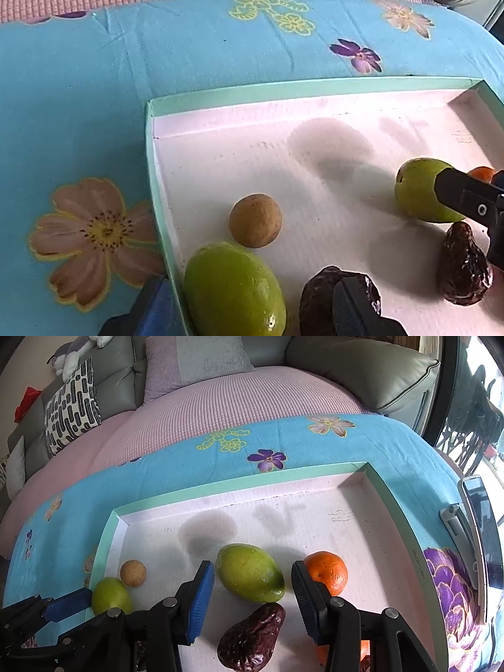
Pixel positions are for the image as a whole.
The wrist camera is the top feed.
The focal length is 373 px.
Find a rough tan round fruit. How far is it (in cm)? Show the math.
Pixel: (255, 220)
Edges: (230, 234), (280, 208)
Size in pixels = sqrt((280 - 230)^2 + (234 - 208)^2) = 56 px
Physical size: about 2.7 cm
Depth = focal length * physical size / size in pixels = 373 * 2.7 / 56 = 18.0 cm
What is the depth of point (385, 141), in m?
0.250
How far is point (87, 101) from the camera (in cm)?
22.2
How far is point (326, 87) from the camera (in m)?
0.234
